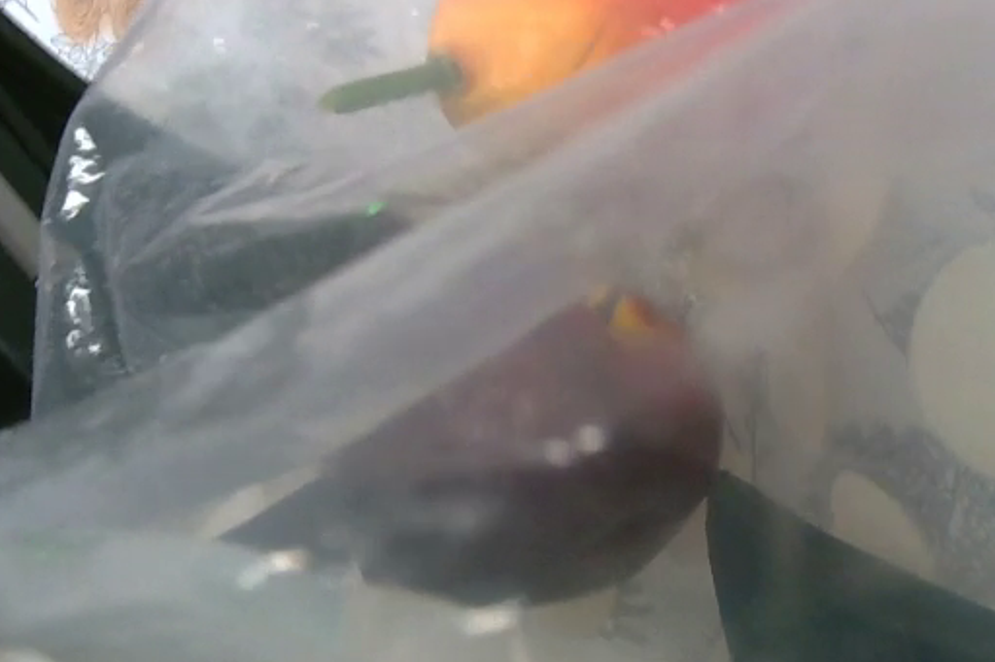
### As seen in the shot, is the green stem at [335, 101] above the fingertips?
yes

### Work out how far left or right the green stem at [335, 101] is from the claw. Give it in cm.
left: 5.7

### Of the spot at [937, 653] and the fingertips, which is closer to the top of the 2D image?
the fingertips

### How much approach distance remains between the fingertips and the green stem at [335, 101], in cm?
12.9

